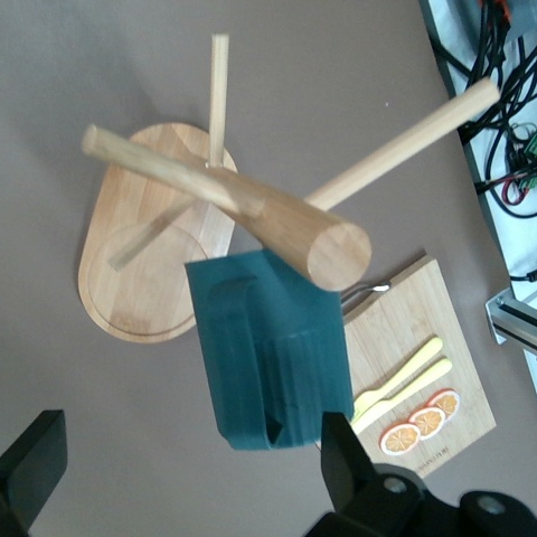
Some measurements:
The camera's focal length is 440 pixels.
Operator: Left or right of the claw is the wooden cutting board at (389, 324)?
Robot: Looks like right.
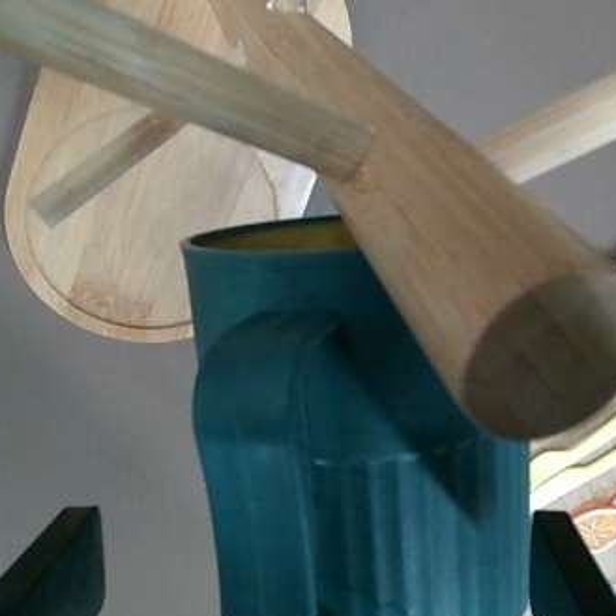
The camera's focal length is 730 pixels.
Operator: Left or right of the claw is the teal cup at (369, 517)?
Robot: Looks like right.
